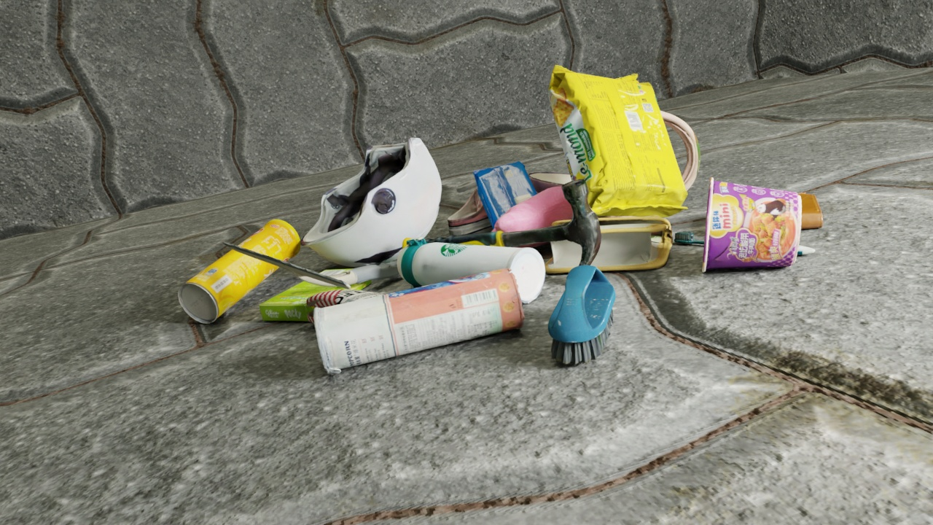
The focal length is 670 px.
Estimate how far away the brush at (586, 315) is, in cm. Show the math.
Opposite edges: (596, 267), (564, 365)
Real size across the line of sight: about 10.2 cm
Size in the image = sqrt((596 - 564)^2 + (365 - 267)^2) = 103 px
Distance from the camera = focal length * real size / size in the image = 670 * 10.2 / 103 = 66.3 cm
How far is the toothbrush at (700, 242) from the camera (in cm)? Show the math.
Opposite edges: (674, 236), (814, 250)
Real size across the line of sight: about 18.0 cm
Size in the image = sqrt((814 - 674)^2 + (250 - 236)^2) = 141 px
Distance from the camera = focal length * real size / size in the image = 670 * 18.0 / 141 = 85.5 cm
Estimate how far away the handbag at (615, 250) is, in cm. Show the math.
Opposite edges: (550, 246), (673, 241)
Real size across the line of sight: about 17.1 cm
Size in the image = sqrt((673 - 550)^2 + (246 - 241)^2) = 123 px
Distance from the camera = focal length * real size / size in the image = 670 * 17.1 / 123 = 93.1 cm
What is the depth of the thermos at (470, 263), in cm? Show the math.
Opposite edges: (398, 255), (545, 278)
Real size across the line of sight: about 19.5 cm
Size in the image = sqrt((545 - 398)^2 + (278 - 255)^2) = 149 px
Distance from the camera = focal length * real size / size in the image = 670 * 19.5 / 149 = 87.7 cm
